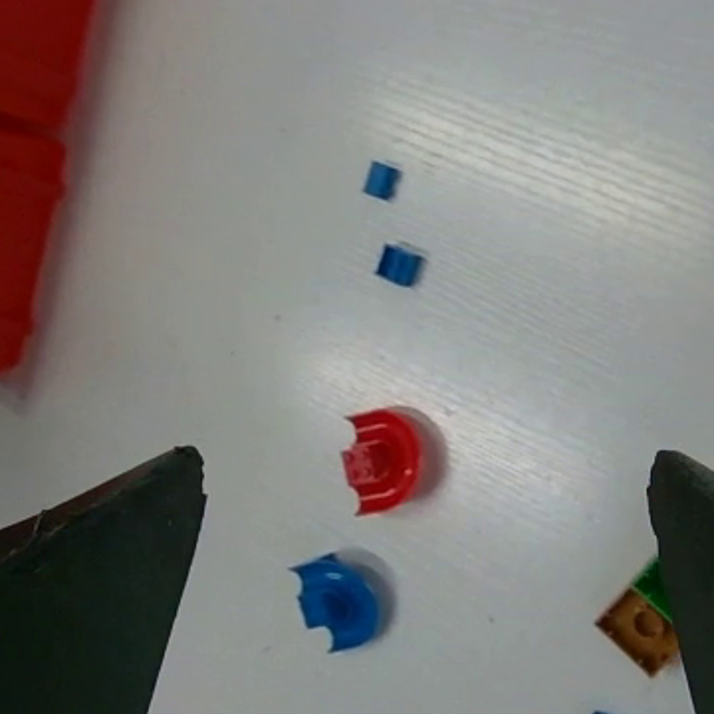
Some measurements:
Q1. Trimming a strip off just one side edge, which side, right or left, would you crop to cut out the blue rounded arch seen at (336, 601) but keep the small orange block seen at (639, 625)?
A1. left

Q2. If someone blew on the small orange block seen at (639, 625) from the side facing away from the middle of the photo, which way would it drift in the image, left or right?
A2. left

